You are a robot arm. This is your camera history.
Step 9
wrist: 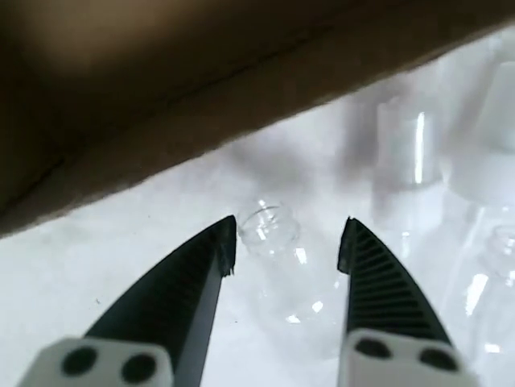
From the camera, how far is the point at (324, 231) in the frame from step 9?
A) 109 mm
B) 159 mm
B

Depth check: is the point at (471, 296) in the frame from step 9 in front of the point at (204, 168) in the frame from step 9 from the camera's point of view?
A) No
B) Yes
A

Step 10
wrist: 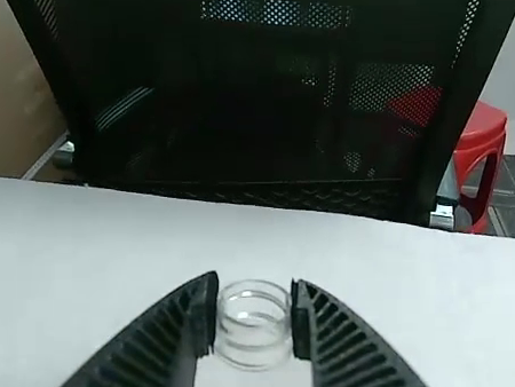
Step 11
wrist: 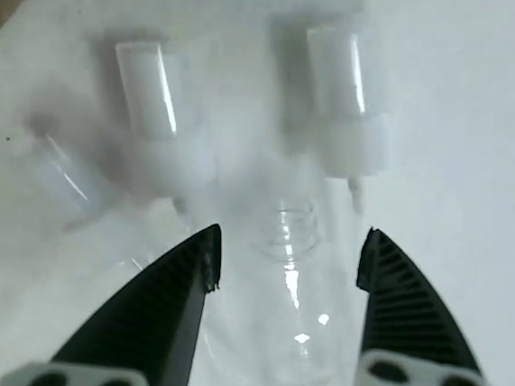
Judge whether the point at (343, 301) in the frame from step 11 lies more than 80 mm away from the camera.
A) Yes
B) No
A

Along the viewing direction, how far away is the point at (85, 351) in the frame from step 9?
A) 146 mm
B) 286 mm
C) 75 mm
C

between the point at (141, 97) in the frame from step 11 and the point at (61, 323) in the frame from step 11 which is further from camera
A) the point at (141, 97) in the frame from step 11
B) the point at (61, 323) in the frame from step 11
B

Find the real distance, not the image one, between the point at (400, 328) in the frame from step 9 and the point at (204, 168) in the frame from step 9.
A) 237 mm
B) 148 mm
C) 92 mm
C

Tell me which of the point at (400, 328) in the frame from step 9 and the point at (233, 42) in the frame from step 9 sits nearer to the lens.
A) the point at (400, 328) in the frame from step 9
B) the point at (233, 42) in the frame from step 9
A

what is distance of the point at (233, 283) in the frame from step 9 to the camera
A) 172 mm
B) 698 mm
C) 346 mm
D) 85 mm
A

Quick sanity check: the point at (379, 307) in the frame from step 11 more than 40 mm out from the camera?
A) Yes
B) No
A

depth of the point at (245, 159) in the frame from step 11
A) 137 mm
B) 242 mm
A

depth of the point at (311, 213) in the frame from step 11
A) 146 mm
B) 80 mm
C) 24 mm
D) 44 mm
A

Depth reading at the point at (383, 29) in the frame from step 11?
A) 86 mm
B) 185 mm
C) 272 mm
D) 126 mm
D

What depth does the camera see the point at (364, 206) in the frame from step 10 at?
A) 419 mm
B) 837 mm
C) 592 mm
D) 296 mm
C

